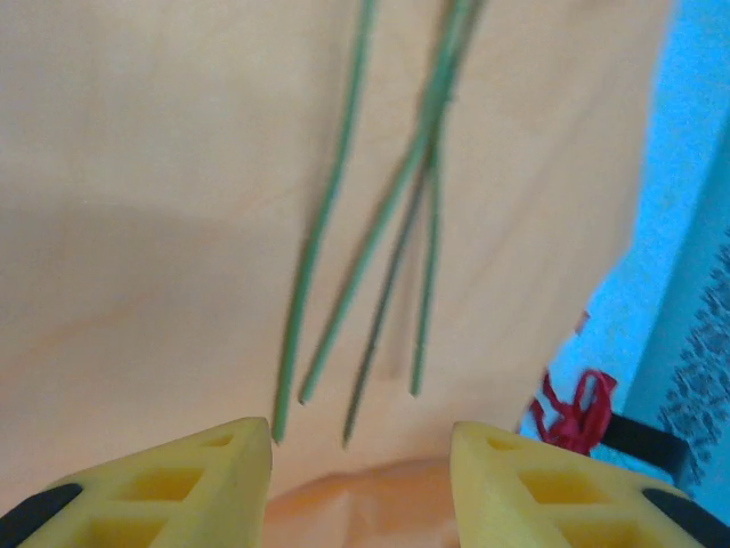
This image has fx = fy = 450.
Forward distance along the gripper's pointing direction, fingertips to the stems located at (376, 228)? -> Still 14.9 centimetres.
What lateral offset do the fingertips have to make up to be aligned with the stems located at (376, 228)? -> 0.8 centimetres right or so.
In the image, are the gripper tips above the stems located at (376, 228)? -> No.
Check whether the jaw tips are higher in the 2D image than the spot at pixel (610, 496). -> Yes.
